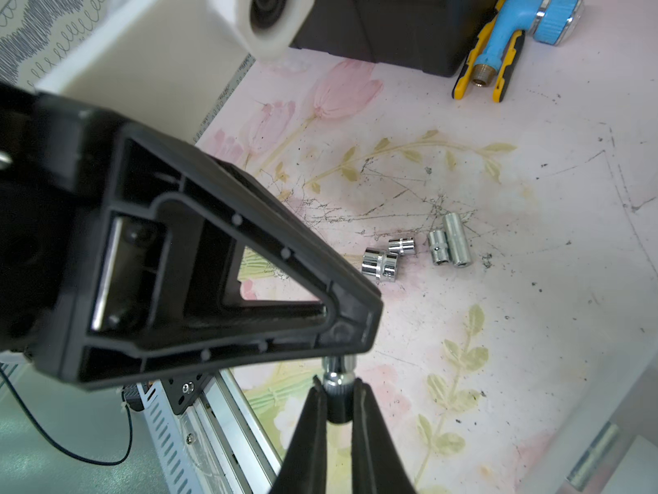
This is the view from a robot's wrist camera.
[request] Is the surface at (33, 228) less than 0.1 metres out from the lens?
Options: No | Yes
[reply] Yes
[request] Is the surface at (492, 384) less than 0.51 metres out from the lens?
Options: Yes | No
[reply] Yes
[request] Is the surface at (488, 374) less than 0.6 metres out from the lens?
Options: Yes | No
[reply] Yes
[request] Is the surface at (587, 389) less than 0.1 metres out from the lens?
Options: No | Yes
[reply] No
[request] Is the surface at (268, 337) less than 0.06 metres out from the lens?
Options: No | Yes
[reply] No
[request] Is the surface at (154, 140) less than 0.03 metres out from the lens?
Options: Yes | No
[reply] No
